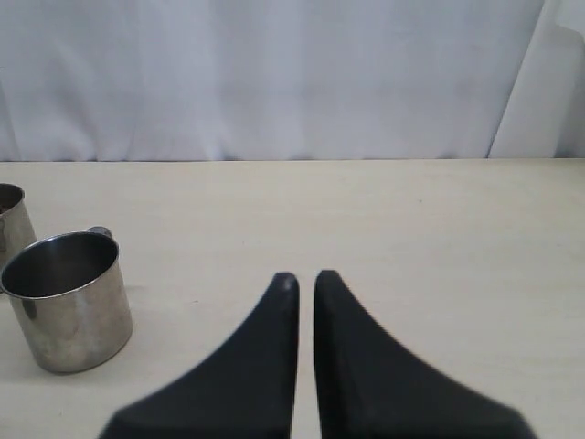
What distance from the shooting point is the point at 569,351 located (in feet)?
1.215

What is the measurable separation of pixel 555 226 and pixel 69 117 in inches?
26.57

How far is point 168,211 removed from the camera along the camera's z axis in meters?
0.571

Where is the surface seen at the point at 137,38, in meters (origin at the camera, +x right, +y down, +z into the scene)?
(-0.209, -0.220, 0.616)

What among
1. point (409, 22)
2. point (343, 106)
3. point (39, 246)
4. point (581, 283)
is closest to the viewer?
point (39, 246)

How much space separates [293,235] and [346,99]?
0.252m

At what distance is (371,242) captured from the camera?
0.509m

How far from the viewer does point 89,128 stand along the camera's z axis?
0.682 m

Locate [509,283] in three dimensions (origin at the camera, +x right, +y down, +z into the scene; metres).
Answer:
(0.214, 0.080, 0.447)

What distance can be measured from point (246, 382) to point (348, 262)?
41.8 centimetres

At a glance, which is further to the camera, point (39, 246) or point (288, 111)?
point (288, 111)

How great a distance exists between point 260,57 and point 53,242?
0.383m

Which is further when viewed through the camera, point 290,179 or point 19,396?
point 290,179

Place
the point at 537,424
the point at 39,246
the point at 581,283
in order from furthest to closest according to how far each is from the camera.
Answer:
1. the point at 581,283
2. the point at 39,246
3. the point at 537,424

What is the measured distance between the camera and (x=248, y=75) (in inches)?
25.40

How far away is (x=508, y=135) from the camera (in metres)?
0.703

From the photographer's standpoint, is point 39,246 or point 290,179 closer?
point 39,246

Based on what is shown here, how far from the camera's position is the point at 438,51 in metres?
0.634

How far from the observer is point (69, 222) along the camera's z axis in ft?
1.794

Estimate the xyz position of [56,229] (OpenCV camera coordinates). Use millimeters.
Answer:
(-277, 33, 534)

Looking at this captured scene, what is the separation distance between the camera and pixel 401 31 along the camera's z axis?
0.620 metres

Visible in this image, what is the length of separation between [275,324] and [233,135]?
62.5cm

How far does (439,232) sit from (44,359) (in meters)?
0.412
